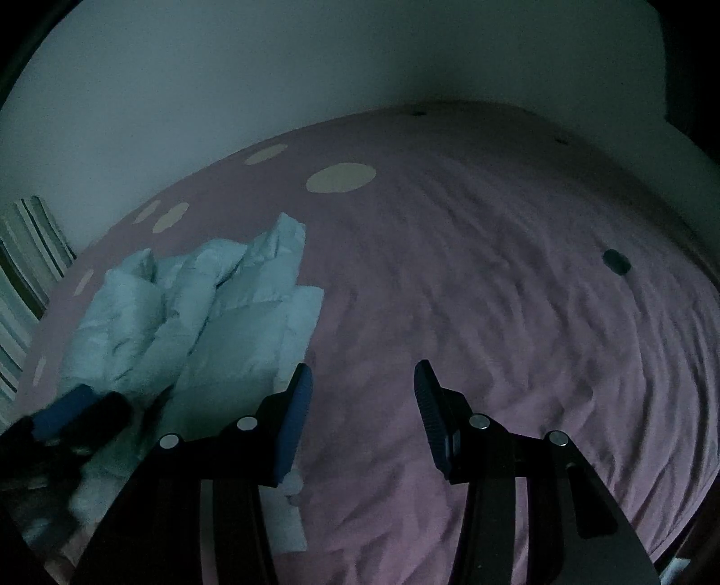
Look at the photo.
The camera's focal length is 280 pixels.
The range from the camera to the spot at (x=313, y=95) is 0.577 meters.
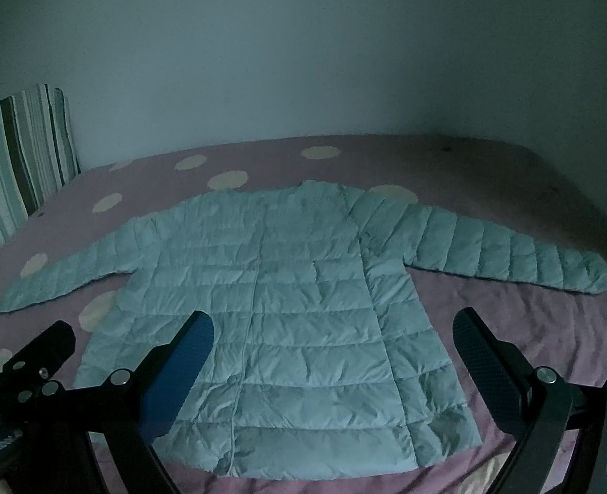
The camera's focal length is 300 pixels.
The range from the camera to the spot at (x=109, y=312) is 0.418 meters.
